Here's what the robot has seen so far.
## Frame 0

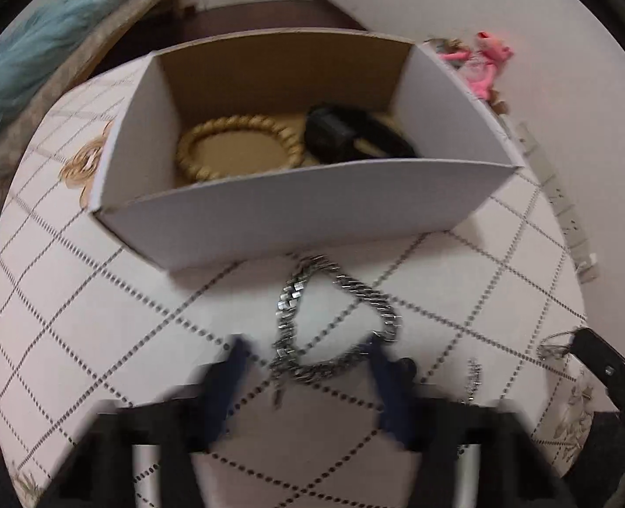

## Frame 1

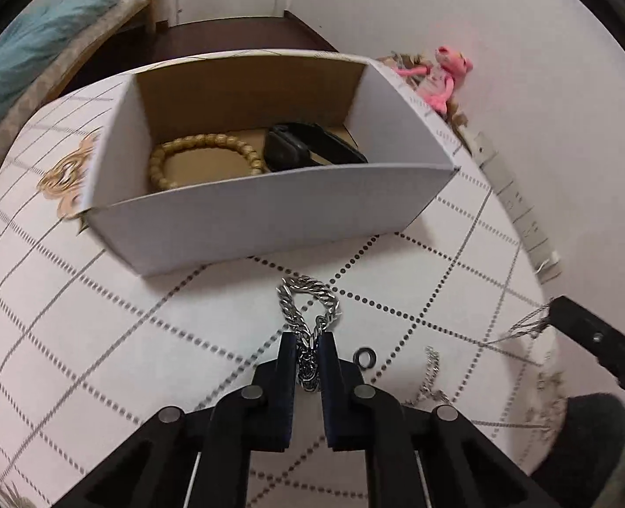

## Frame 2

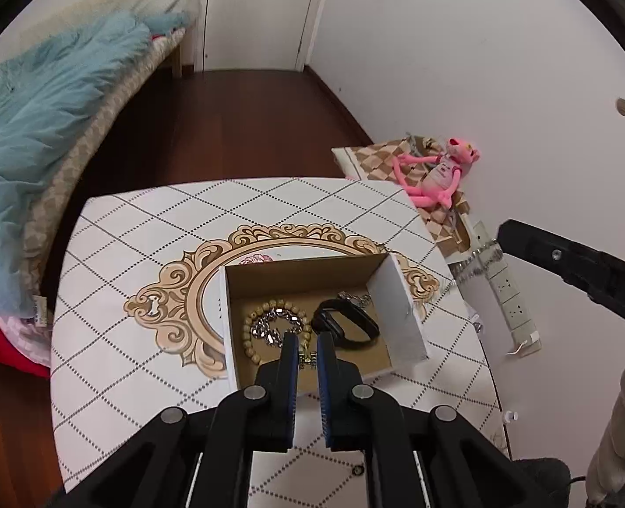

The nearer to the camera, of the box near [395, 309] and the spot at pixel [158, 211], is the box near [395, 309].
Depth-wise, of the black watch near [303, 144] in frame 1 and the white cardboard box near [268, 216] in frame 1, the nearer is the white cardboard box.
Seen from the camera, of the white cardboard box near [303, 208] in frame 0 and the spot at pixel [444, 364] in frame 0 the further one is the spot at pixel [444, 364] in frame 0.
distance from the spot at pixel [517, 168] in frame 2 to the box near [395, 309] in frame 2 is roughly 65.1 centimeters
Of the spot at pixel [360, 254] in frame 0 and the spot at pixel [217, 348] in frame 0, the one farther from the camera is the spot at pixel [360, 254] in frame 0.
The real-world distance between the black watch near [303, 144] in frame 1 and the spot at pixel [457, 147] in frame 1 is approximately 21.4 centimeters.
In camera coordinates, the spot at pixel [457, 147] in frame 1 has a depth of 26.6 centimeters.
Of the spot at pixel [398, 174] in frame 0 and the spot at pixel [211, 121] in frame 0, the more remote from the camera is the spot at pixel [211, 121] in frame 0.
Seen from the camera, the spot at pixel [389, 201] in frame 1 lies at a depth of 14.1 centimeters.
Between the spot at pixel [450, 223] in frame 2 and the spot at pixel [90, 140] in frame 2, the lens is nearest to the spot at pixel [90, 140] in frame 2.
